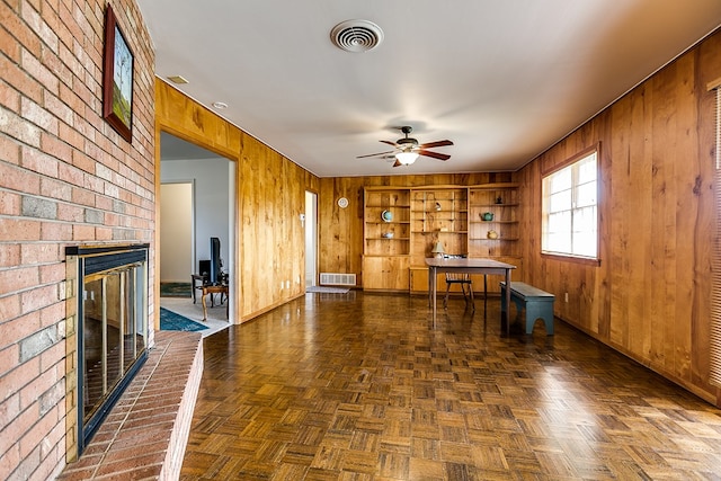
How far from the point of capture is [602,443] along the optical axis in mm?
1883

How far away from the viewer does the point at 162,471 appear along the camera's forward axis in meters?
1.24

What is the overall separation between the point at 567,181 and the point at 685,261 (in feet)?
8.08

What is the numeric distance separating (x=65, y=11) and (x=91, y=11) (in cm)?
27

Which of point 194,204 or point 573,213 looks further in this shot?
point 194,204

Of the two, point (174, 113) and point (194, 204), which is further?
point (194, 204)

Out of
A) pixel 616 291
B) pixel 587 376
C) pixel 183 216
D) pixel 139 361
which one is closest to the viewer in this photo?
pixel 139 361

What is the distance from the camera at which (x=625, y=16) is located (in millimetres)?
2090

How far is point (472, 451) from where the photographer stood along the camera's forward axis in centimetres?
182

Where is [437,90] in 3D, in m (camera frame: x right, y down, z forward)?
(0.67, -1.31, 3.16)

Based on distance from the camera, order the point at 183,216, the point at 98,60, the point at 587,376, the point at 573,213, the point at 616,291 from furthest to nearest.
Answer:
the point at 183,216 → the point at 573,213 → the point at 616,291 → the point at 587,376 → the point at 98,60

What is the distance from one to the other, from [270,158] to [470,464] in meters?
4.59

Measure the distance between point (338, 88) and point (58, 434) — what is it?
111 inches

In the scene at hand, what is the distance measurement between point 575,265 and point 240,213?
4.07m

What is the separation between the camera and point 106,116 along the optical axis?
159 centimetres

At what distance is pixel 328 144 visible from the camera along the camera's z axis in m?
5.02

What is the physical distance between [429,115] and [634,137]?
183 centimetres

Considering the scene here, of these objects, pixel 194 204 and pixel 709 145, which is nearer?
pixel 709 145

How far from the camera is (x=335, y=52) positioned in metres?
2.50

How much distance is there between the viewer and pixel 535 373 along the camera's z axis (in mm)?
2850

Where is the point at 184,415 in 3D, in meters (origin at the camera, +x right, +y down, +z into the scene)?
(-0.88, 0.87, 1.80)

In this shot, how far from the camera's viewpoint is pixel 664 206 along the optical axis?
9.07 feet

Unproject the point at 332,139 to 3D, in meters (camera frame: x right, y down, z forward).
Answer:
(-0.36, -1.32, 4.71)
